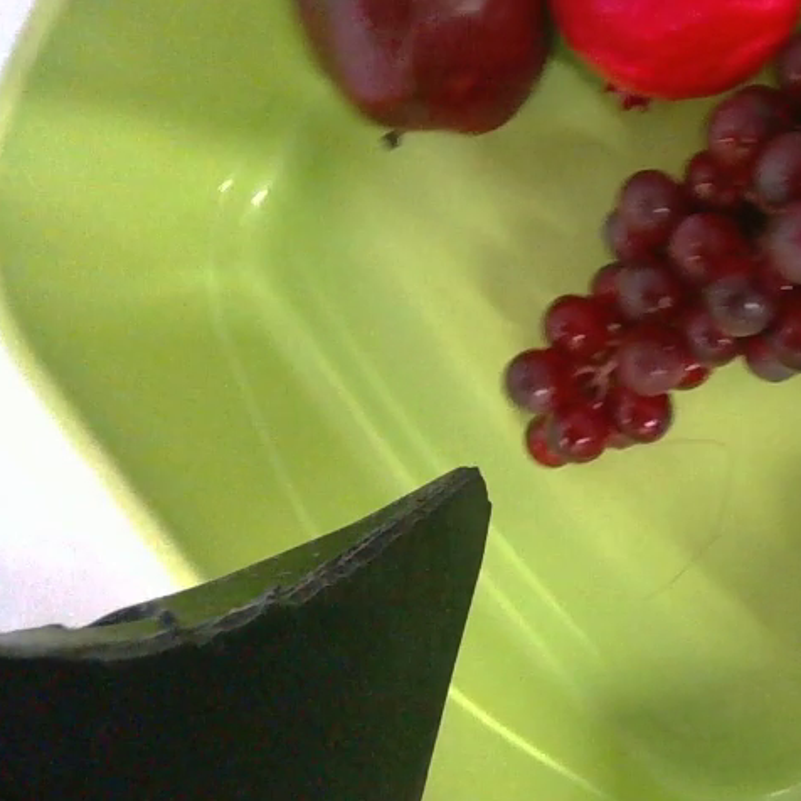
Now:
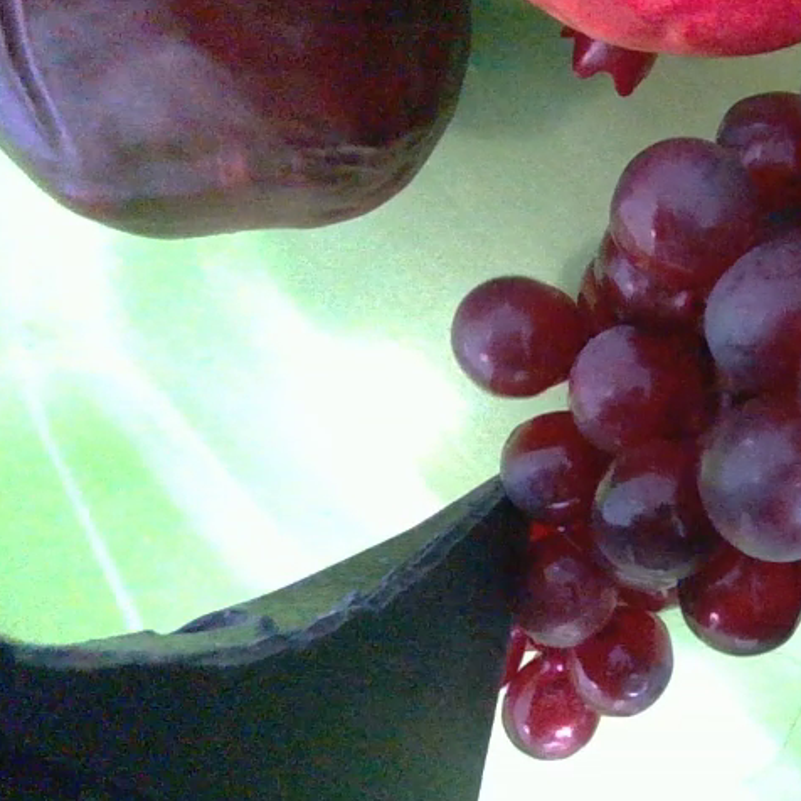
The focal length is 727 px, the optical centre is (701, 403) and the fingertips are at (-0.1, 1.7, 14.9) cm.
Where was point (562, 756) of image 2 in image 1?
[580, 460]
